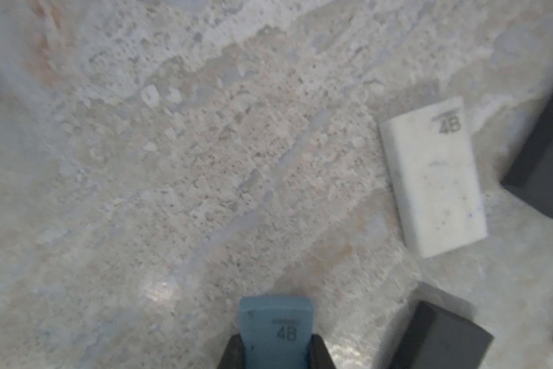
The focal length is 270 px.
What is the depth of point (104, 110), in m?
0.087
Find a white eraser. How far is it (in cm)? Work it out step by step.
Pixel: (426, 137)
Opposite edges: (420, 108), (451, 249)
Size in the image = sqrt((451 - 420)^2 + (249 - 108)^2) = 144 px
Real size: about 4.4 cm
Distance from the camera = focal length * real size / size in the image = 270 * 4.4 / 144 = 8.2 cm
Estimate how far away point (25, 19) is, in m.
0.083
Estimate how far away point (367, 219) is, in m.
0.096
